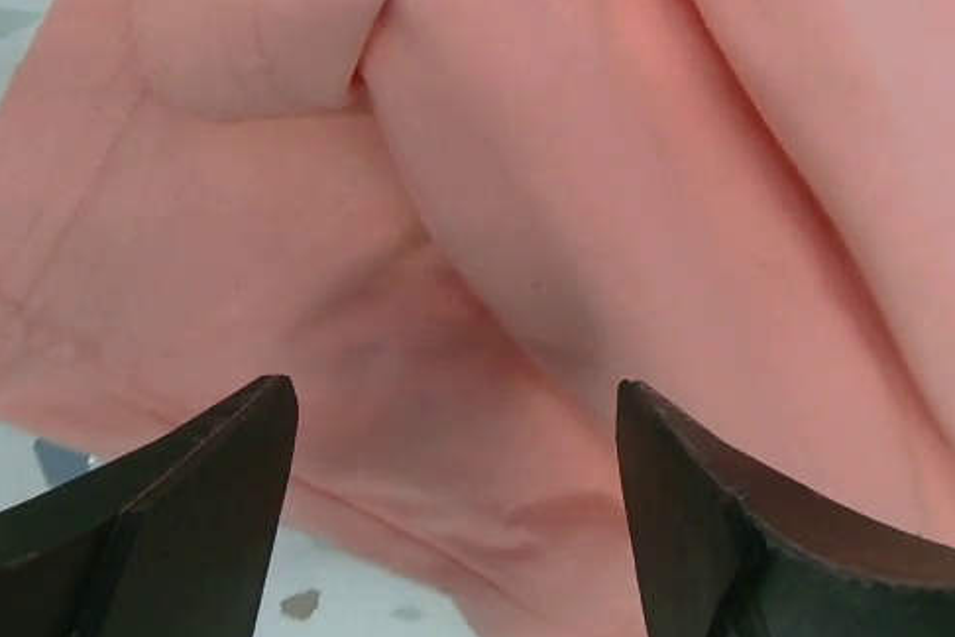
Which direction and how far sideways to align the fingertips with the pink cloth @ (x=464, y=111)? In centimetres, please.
0.2 centimeters right
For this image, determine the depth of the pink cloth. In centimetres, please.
15.6 centimeters
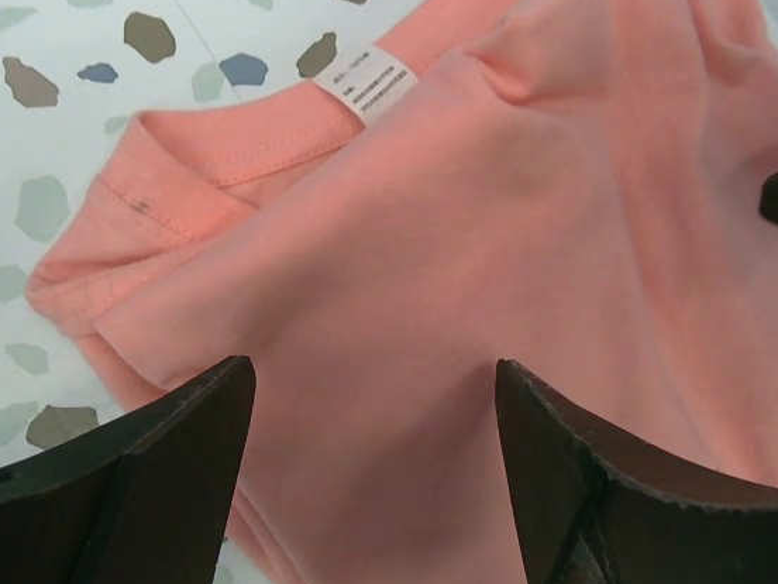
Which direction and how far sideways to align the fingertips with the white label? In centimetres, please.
0.5 centimeters left
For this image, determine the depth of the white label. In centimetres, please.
18.7 centimeters
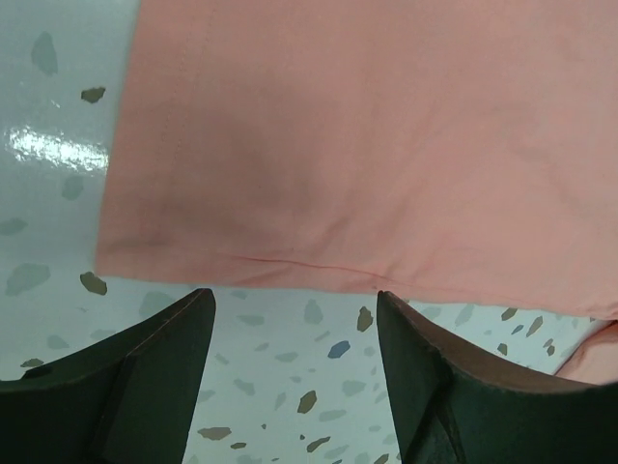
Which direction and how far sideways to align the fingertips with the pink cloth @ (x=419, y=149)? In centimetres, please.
6.4 centimeters right
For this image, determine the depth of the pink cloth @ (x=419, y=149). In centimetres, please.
19.8 centimeters
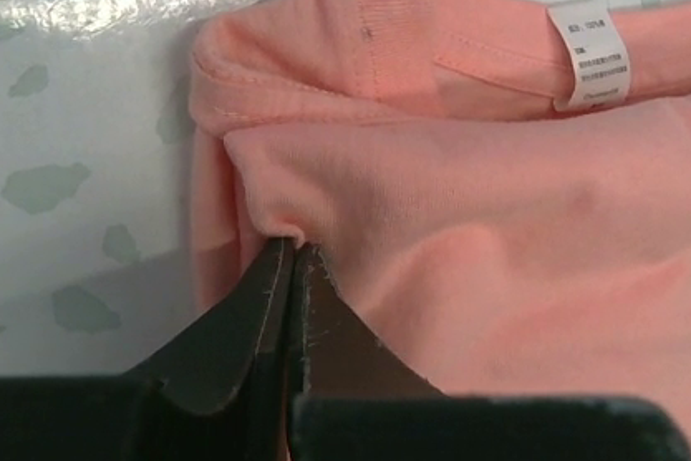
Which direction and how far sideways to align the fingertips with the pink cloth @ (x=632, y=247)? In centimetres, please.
9.0 centimeters right
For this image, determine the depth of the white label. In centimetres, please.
19.1 centimeters
